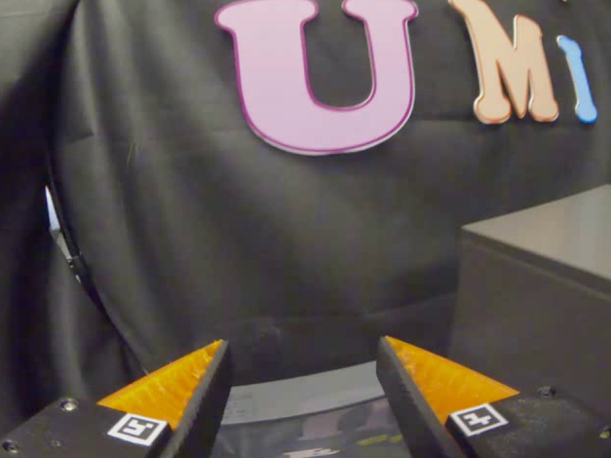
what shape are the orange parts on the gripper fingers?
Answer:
roughly triangular
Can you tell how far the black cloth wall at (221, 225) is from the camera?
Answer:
Around 38.5 cm
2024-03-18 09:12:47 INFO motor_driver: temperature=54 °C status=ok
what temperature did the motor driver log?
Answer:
54 °C
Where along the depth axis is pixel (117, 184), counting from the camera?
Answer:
Around 35.3 cm
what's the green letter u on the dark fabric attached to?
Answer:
the u is pink/purple, not green, and it's on the black fabric
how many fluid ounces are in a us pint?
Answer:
16 fluid ounces
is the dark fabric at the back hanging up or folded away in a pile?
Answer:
it's hanging up like a backdrop.
